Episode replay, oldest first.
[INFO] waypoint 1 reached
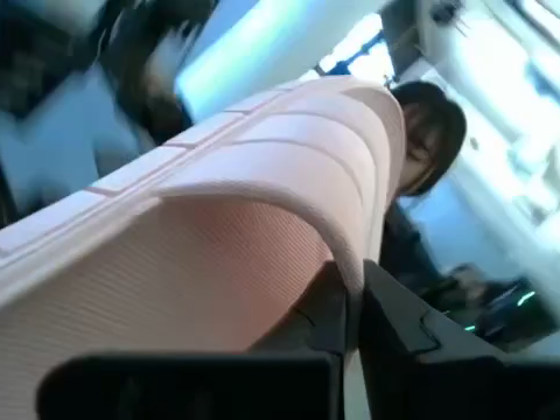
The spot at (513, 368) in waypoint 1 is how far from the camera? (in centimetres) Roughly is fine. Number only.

3

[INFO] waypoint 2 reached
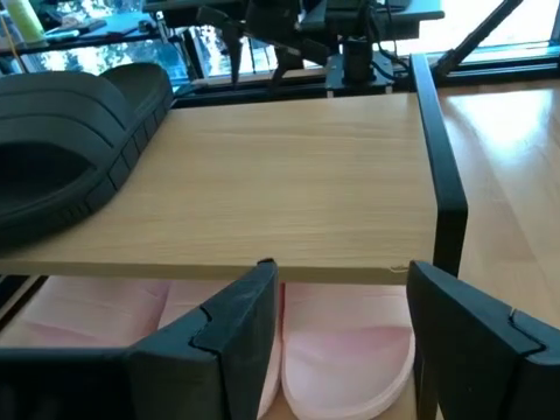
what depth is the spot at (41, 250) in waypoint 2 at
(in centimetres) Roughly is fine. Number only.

22

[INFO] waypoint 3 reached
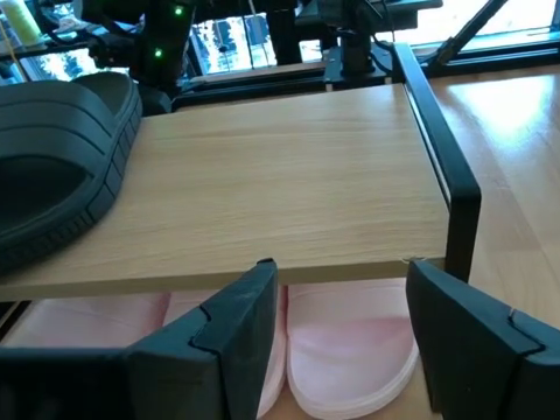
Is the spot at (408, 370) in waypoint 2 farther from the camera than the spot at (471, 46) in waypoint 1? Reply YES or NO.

NO

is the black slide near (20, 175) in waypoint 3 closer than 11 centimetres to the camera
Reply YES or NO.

NO

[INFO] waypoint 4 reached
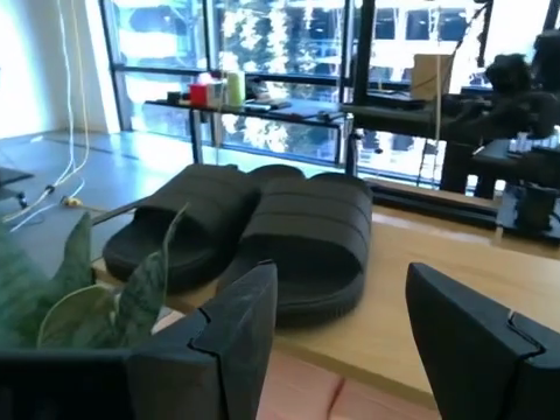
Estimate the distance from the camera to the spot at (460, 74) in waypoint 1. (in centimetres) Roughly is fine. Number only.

393

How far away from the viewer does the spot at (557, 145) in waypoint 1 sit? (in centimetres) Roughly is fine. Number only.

350

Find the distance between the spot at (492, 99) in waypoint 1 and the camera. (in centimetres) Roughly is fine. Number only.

379

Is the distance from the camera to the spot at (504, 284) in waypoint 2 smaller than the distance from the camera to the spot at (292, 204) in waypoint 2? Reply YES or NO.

NO

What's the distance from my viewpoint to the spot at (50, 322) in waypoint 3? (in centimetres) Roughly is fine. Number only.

33

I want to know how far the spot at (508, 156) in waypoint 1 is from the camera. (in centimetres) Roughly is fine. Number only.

386

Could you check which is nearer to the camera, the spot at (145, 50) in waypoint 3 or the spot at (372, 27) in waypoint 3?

spot at (145, 50) in waypoint 3

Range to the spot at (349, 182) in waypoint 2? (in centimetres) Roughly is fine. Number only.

22

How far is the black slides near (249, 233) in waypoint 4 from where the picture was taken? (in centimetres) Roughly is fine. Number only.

27

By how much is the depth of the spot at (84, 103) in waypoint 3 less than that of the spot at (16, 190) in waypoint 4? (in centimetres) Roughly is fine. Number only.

267

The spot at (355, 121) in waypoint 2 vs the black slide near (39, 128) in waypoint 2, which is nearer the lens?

black slide near (39, 128) in waypoint 2

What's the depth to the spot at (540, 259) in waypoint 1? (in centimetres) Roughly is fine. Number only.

365

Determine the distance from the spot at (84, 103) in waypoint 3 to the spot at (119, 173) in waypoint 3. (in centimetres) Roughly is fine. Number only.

5

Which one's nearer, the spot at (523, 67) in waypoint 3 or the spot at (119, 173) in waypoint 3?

spot at (119, 173) in waypoint 3

